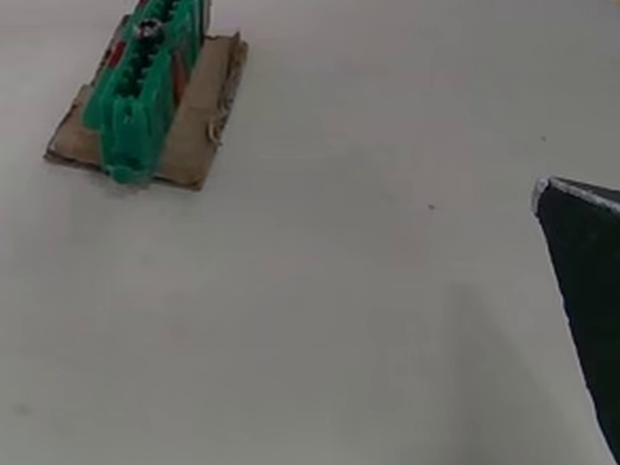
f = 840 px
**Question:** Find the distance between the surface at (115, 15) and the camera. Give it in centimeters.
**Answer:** About 16.6 centimeters from the camera.

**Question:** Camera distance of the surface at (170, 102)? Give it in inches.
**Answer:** Roughly 5.5 inches from the viewpoint.

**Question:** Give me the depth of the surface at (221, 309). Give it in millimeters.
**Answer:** I'd estimate 120 millimeters.

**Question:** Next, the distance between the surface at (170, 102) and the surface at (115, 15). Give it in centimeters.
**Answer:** Best guess: 4.0 centimeters.

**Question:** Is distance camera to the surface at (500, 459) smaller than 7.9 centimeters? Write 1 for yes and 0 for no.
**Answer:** 0

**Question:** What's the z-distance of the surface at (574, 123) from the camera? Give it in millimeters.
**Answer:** Looks like 155 millimeters.

